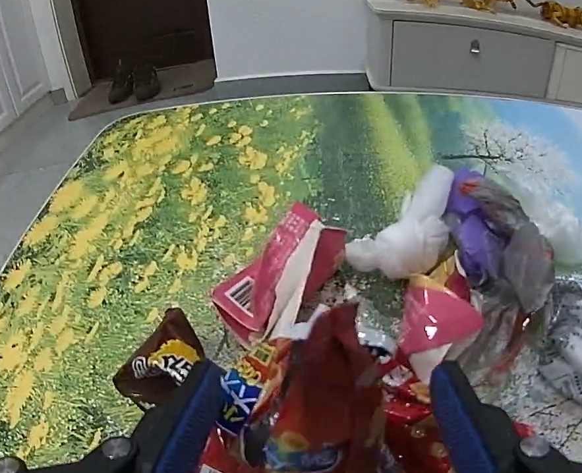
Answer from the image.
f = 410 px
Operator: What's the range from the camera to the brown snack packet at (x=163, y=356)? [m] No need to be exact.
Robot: about 0.14 m
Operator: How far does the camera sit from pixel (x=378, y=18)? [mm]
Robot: about 1093 mm
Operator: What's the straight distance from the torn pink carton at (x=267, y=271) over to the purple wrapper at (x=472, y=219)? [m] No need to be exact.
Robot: about 0.10 m
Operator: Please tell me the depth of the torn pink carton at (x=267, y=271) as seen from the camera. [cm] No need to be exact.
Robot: about 18 cm
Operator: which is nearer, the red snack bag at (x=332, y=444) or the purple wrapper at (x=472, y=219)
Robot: the red snack bag
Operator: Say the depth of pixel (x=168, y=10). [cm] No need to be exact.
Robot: about 187 cm
